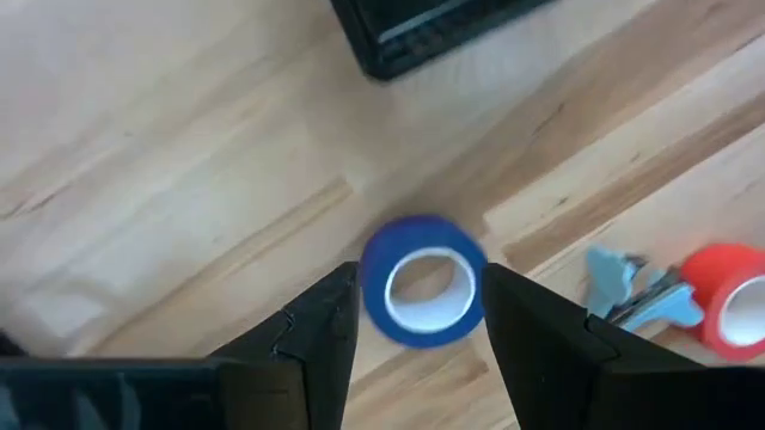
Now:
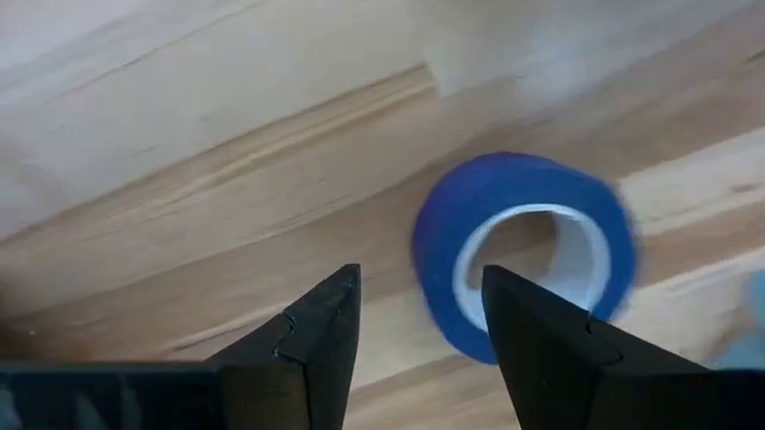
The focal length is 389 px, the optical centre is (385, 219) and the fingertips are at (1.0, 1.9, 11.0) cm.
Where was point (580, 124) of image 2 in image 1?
[447, 188]
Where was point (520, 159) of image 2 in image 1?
[413, 221]
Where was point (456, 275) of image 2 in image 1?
[386, 298]
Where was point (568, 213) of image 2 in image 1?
[446, 253]
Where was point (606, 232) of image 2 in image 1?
[471, 263]
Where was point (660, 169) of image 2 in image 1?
[506, 202]
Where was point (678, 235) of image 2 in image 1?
[531, 239]
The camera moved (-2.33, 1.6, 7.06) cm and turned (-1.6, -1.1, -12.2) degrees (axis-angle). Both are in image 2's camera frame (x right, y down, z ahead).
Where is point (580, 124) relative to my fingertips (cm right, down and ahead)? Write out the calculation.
In image 1: (447, 188)
Lens distortion: small
With the camera's turn undone = (447, 188) rotated by (1.6, 1.1, 12.2) degrees = (461, 192)
Disparity in x = 461 - 580 = -119 px
Pixels from centre = 461 - 385 = 76 px
Depth = (focal length * move right - pixels from centre * move ahead) / disparity = (389 * (-2.33) - 76 * 7.06) / (-119) = (-906.37 - 536.56) / (-119) = -1442.93 / (-119) = 12.1 cm
Right of the camera = (x - centre x) * depth / focal length = (580 - 385) * 12.1 / 389 = 6.1 cm
Down from the camera = (y - centre y) * depth / focal length = (124 - 219) * 12.1 / 389 = -3.0 cm
Offset = (right, down, depth) - fingertips = (6.1, -3.0, 12.1) - (1.0, 1.9, 11.0) = (5.1, -4.9, 1.1) cm
Between the fingers? no
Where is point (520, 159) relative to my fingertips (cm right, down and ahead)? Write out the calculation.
In image 1: (413, 221)
Lens distortion: small
With the camera's turn undone = (413, 221) rotated by (1.6, 1.1, 12.2) degrees = (421, 217)
Disparity in x = 421 - 520 = -99 px
Pixels from centre = 421 - 385 = 36 px
Depth = (focal length * move right - pixels from centre * move ahead) / disparity = (389 * (-2.33) - 36 * 7.06) / (-99) = (-906.37 - 254.16) / (-99) = -1160.53 / (-99) = 11.7 cm
Right of the camera = (x - centre x) * depth / focal length = (520 - 385) * 11.7 / 389 = 4.1 cm
Down from the camera = (y - centre y) * depth / focal length = (159 - 219) * 11.7 / 389 = -1.8 cm
Offset = (right, down, depth) - fingertips = (4.1, -1.8, 11.7) - (1.0, 1.9, 11.0) = (3.1, -3.7, 0.7) cm
Between the fingers? no
